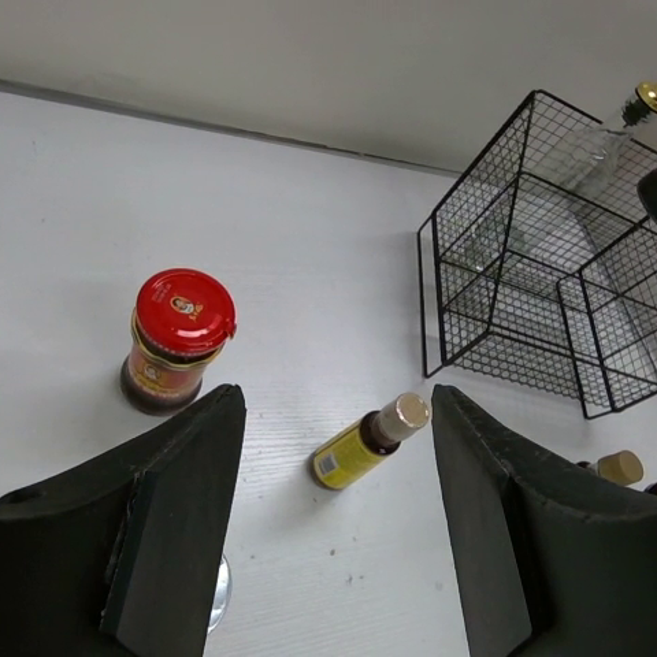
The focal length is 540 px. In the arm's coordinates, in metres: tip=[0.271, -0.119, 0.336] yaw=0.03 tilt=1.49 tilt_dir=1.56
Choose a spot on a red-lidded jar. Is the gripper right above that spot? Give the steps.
Red-lidded jar: at (185, 311)
Where the gripper would land: (164, 579)
Offset right in the picture ~ -0.033 m, ignoring height (the point only appears right of the landing spot because of the viewpoint)
Offset up in the picture ~ 0.142 m
Picture right, in the arm's axes = (cos(yaw), sin(yaw)) = (cos(0.03), sin(0.03)) = (1.000, 0.030)
Picture up, in the arm's axes = (-sin(yaw), cos(yaw)) = (-0.030, 1.000)
Move = offset right * picture right + offset up * picture up = -0.033 * (1.000, 0.030) + 0.142 * (-0.030, 1.000) = (-0.037, 0.141) m
New position = tip + move = (0.271, -0.119) + (-0.037, 0.141) = (0.234, 0.022) m
Length of the move = sqrt((-0.037)**2 + 0.141**2) = 0.146 m
Lined up (within 0.02 m)? 0.146 >= 0.02, so no
